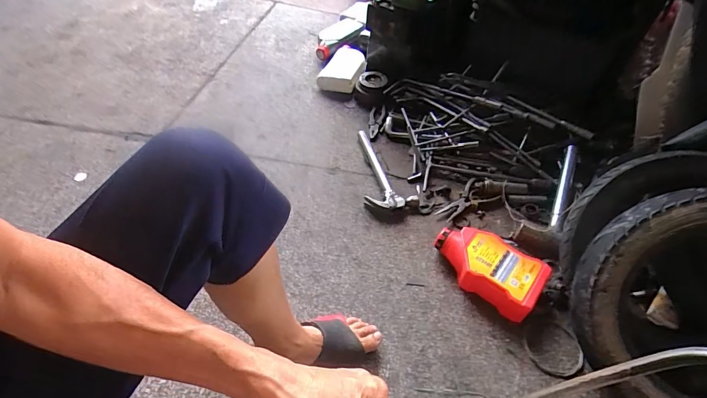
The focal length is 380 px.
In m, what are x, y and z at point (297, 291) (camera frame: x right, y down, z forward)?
(-0.111, 0.182, 0.744)

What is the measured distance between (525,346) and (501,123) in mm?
623

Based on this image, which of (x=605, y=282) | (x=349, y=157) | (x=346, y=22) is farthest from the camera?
(x=346, y=22)

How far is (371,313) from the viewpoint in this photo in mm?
722

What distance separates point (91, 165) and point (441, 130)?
92.4 centimetres

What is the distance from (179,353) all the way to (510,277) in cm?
60.7

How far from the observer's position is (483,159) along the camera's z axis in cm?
101.5

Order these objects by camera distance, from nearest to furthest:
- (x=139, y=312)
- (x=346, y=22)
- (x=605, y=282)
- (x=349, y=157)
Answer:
(x=139, y=312) < (x=605, y=282) < (x=349, y=157) < (x=346, y=22)

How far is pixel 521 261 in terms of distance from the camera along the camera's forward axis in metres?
0.74

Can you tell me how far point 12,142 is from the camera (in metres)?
1.01

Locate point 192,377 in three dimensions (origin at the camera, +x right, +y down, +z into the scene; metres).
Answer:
(-0.118, 0.131, 0.279)

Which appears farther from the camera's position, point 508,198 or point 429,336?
point 508,198

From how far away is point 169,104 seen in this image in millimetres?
1215

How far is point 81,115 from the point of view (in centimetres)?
116.1

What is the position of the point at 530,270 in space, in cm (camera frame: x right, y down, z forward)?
(33.8, 13.7, 72.4)

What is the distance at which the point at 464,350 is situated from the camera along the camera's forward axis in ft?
2.24

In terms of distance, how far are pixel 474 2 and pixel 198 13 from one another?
1.24 meters

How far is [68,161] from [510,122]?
1190 mm

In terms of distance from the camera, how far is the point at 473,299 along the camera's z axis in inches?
29.51

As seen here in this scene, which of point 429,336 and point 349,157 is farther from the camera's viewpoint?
point 349,157

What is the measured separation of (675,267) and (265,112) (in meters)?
1.13

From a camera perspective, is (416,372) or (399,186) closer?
(416,372)

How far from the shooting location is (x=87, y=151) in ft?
3.33
